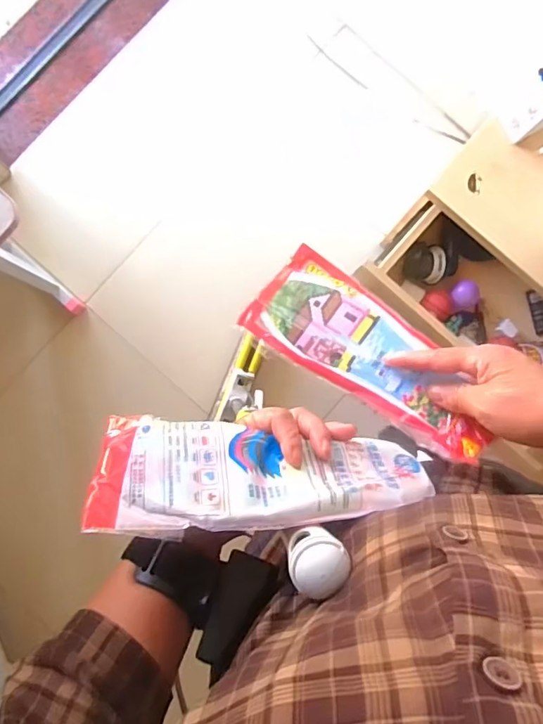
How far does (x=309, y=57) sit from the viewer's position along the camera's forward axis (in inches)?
51.56

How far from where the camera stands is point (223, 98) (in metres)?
1.328

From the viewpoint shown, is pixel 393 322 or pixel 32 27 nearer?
pixel 393 322

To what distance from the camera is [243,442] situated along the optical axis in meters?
0.352

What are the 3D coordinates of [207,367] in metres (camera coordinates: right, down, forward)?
(-0.158, 0.013, 1.297)

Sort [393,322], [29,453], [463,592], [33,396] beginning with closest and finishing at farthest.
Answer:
[463,592] → [393,322] → [33,396] → [29,453]

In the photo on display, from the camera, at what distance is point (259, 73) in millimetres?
1330

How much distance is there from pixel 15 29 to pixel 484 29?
1.164m

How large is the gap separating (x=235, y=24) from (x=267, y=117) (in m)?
0.245

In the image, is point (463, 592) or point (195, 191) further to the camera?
point (195, 191)

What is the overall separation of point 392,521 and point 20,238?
1.338 m

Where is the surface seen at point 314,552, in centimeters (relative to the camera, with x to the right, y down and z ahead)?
(2.4, 10.6, 29.4)

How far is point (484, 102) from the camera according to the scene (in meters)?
1.182

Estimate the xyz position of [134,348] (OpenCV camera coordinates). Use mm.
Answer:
(-334, -34, 1291)

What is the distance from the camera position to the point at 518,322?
0.995 metres

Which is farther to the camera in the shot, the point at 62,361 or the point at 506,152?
the point at 62,361

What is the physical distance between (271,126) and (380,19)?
34.3 cm

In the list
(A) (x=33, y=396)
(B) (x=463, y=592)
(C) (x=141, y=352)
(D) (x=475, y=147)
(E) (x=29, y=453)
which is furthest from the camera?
(E) (x=29, y=453)

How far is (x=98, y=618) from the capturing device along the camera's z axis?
1.060 feet

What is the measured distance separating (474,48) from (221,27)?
614 mm

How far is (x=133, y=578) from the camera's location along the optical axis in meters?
0.343

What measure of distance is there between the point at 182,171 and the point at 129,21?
0.415m

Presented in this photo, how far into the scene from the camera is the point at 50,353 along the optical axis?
1.352m
